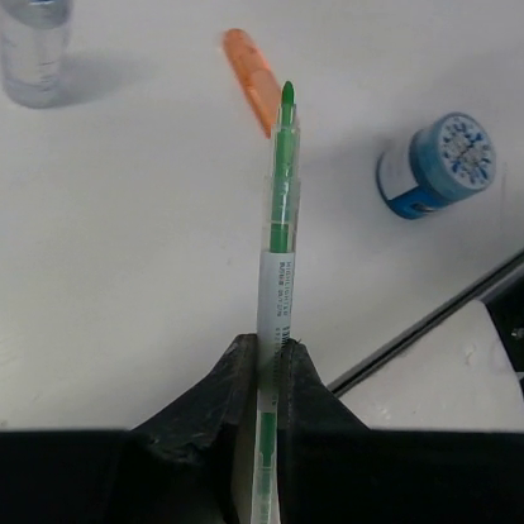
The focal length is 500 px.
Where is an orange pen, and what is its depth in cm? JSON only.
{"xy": [258, 82], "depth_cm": 36.0}
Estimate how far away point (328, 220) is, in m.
0.382
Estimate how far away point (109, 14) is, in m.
0.325
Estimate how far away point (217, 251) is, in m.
0.333
